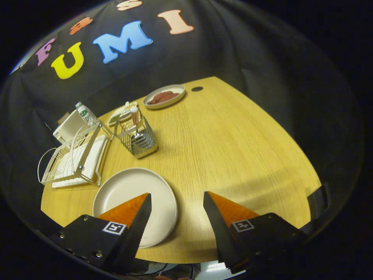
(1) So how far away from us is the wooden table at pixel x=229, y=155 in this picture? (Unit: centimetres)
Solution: 24.6
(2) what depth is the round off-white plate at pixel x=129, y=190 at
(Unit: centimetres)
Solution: 23.7
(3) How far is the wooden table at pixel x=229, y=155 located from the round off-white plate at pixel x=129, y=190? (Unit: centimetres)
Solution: 23.1
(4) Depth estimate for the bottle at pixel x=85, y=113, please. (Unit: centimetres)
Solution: 46.1
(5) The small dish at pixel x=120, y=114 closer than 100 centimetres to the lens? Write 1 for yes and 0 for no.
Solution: 1
